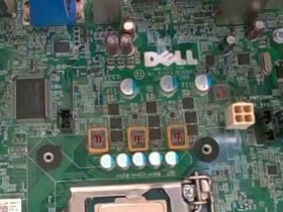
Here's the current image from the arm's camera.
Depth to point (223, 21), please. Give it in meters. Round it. Point (223, 21) sits about 0.21 meters away.
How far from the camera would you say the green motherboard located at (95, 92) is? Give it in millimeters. The camera is 195 millimeters from the green motherboard located at (95, 92).
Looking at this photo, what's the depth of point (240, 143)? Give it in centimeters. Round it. Its depth is about 19 centimeters.
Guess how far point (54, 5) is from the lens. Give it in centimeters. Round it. It's roughly 18 centimeters from the lens.
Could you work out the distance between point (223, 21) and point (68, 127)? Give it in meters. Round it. Best guess: 0.09 meters.
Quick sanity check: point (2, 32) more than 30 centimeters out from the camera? nope
